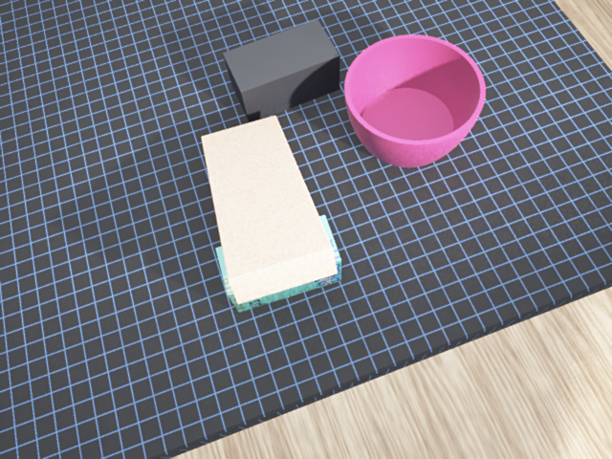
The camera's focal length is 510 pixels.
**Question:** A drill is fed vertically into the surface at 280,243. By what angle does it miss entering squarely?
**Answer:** 22°

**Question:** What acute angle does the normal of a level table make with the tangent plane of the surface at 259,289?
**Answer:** 22°

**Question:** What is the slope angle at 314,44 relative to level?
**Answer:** 0°

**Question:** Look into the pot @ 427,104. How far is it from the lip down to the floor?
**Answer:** 2 inches

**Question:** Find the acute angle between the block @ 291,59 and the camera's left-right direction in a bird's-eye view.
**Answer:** 23°

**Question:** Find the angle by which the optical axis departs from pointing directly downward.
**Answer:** 25°

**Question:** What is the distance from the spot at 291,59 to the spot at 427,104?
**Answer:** 5 inches

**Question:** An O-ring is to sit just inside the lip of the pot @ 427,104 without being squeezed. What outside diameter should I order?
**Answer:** 4 inches

